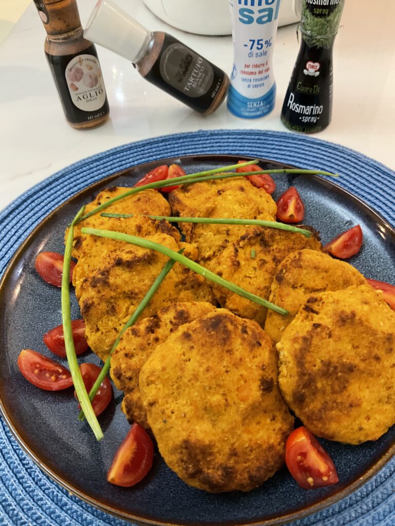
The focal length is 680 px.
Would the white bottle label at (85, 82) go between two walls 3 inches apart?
yes
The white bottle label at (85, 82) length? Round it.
2 inches
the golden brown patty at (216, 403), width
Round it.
3 inches
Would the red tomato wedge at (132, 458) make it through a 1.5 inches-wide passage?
yes
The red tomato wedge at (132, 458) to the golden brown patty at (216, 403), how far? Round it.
2 inches
